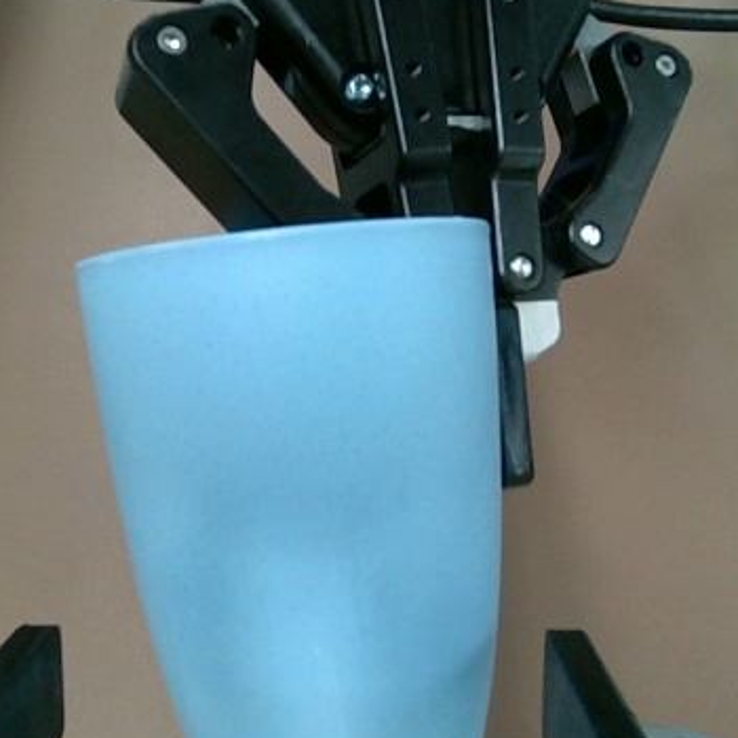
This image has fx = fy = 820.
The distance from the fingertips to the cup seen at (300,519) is 4.6 cm.
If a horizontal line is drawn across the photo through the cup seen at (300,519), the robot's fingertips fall below it.
